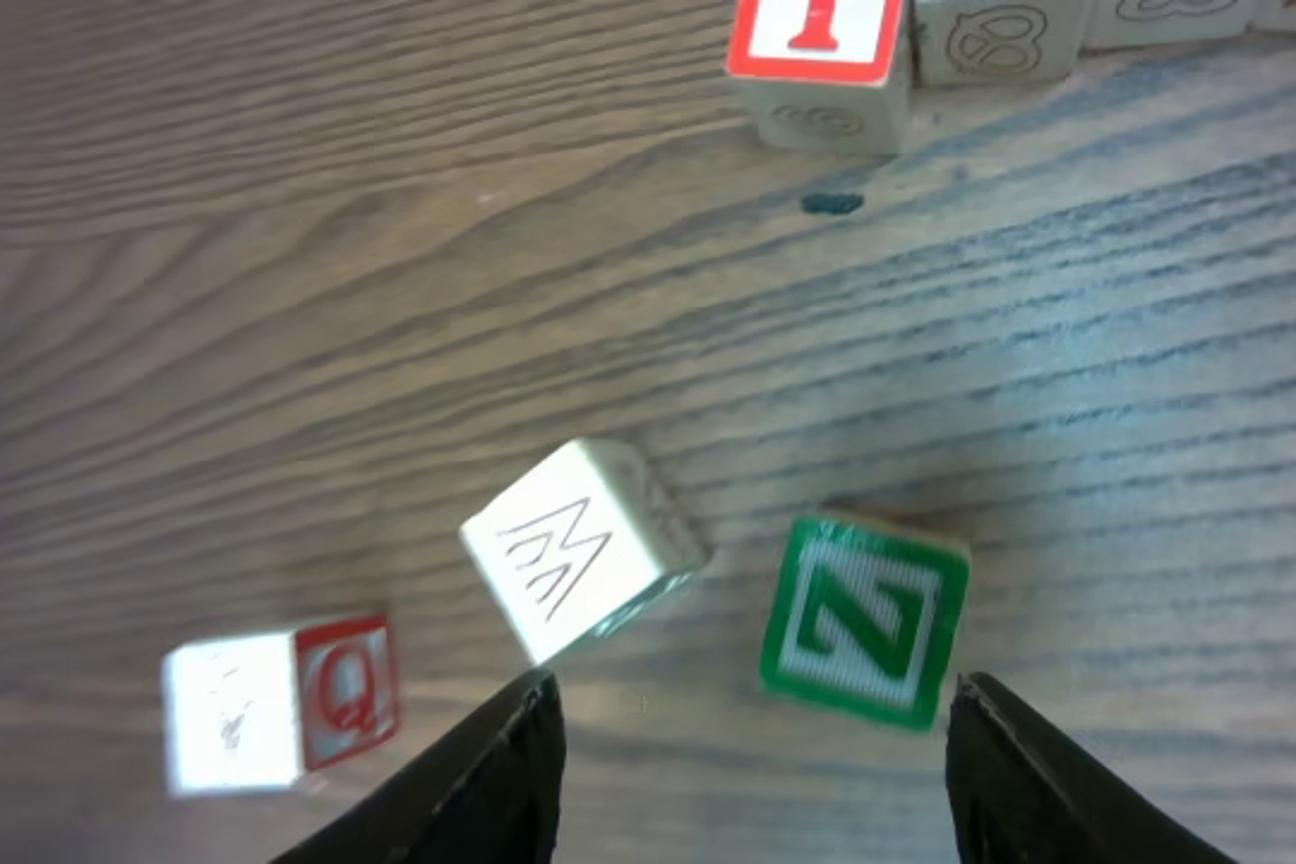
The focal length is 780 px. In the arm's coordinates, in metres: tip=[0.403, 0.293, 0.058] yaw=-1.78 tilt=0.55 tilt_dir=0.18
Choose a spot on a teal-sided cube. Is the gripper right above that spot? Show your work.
Teal-sided cube: at (872, 577)
Going straight down, the gripper lands at: (799, 656)
Gap right in the picture ≈ 0.012 m
Gap up in the picture ≈ 0.014 m
Picture right, in the arm's axes = (cos(yaw), sin(yaw)) = (cos(-1.78), sin(-1.78)) = (-0.208, -0.978)
Picture up, in the arm's axes = (-sin(yaw), cos(yaw)) = (0.978, -0.208)
Move = gap right · picture right + gap up · picture up = 0.012 · (-0.208, -0.978) + 0.014 · (0.978, -0.208) = (0.011, -0.015) m
Goal = tip + move = (0.403, 0.293) + (0.011, -0.015) = (0.414, 0.278) m
Distance to move = √(0.011² + (-0.015)²) = 0.019 m
Lined up (within 0.02 m)? 0.019 < 0.02, so yes
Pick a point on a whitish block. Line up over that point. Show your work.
Whitish block: at (584, 548)
Going straight down, the gripper lands at: (799, 656)
Gap right in the picture ≈ -0.039 m
Gap up in the picture ≈ 0.017 m
Picture right, in the arm's axes = (cos(yaw), sin(yaw)) = (cos(-1.78), sin(-1.78)) = (-0.208, -0.978)
Picture up, in the arm's axes = (-sin(yaw), cos(yaw)) = (0.978, -0.208)
Move = gap right · picture right + gap up · picture up = -0.039 · (-0.208, -0.978) + 0.017 · (0.978, -0.208) = (0.025, 0.035) m
Goal = tip + move = (0.403, 0.293) + (0.025, 0.035) = (0.428, 0.328) m
Distance to move = √(0.025² + 0.035²) = 0.043 m
Lined up before moving (within 0.02 m)? 0.043 ≥ 0.02, so no
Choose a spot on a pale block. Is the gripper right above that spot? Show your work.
Pale block: at (990, 44)
Going straight down, the gripper lands at: (799, 656)
Gap right in the picture ≈ 0.034 m
Gap up in the picture ≈ 0.109 m
Picture right, in the arm's axes = (cos(yaw), sin(yaw)) = (cos(-1.78), sin(-1.78)) = (-0.208, -0.978)
Picture up, in the arm's axes = (-sin(yaw), cos(yaw)) = (0.978, -0.208)
Move = gap right · picture right + gap up · picture up = 0.034 · (-0.208, -0.978) + 0.109 · (0.978, -0.208) = (0.100, -0.056) m
Goal = tip + move = (0.403, 0.293) + (0.100, -0.056) = (0.503, 0.237) m
Distance to move = √(0.100² + (-0.056)²) = 0.115 m
Lined up (within 0.02 m)? 0.115 ≥ 0.02, so no
